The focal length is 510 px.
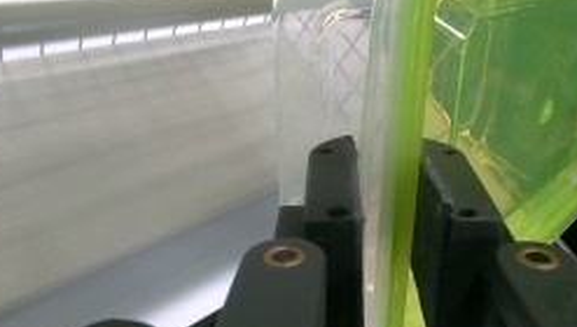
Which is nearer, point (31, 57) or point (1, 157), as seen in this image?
point (1, 157)

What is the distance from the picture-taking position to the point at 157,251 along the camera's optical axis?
1.087 ft

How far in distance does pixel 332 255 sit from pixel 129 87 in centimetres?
33.2

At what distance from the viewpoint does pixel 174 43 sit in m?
0.43

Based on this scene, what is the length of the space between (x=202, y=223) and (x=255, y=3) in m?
0.21

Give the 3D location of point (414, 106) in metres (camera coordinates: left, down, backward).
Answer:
(-0.024, -0.011, -0.095)

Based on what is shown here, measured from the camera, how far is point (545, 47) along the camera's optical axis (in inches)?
7.12

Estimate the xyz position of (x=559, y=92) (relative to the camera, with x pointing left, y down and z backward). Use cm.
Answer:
(-10.7, -2.8, -19.0)

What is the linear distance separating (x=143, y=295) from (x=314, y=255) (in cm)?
26.2

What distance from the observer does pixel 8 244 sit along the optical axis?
287 millimetres

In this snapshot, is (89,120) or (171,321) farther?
(89,120)

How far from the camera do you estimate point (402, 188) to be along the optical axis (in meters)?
0.10

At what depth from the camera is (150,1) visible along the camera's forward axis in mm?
410

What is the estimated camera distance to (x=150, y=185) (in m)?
0.34

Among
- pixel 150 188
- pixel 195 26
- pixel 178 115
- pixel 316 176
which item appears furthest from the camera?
pixel 195 26

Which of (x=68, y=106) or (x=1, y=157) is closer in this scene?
(x=1, y=157)

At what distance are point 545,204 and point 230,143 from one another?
0.24 m

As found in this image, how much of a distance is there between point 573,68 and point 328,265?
158 mm

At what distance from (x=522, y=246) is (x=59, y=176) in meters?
0.30

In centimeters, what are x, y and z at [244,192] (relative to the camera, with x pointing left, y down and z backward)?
(3.1, 2.2, -37.1)

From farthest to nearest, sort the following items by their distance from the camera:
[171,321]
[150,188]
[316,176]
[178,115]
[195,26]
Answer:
[195,26] → [178,115] → [150,188] → [171,321] → [316,176]

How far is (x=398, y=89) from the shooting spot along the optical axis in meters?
0.09

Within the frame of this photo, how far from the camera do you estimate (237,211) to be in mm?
373
